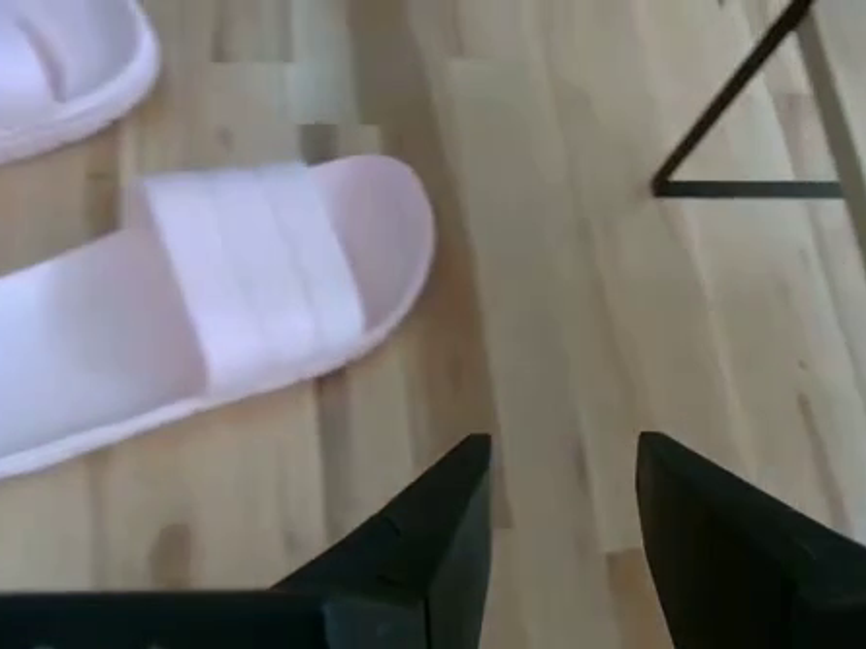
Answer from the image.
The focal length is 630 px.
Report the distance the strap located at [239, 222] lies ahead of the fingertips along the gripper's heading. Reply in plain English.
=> Approx. 16.8 cm.
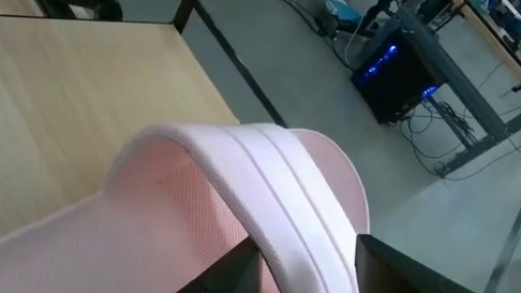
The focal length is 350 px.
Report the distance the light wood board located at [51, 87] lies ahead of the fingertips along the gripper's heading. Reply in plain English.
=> Approx. 6.6 cm.
